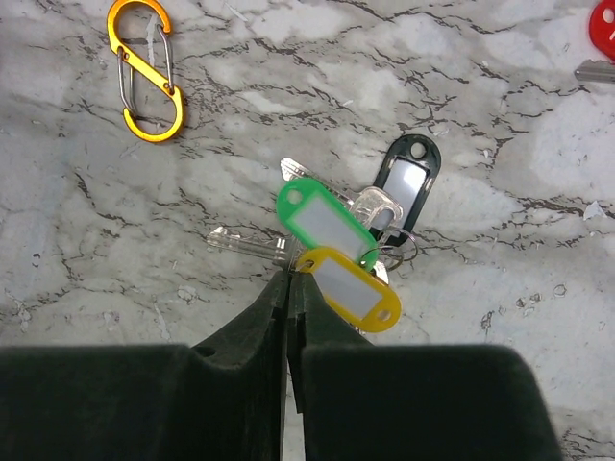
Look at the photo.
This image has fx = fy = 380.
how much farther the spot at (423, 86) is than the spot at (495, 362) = 0.115 m
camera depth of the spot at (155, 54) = 0.140 m
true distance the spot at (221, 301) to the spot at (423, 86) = 0.119 m
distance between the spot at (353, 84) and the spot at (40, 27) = 0.116 m
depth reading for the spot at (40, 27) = 0.135 m
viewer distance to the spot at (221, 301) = 0.159 m
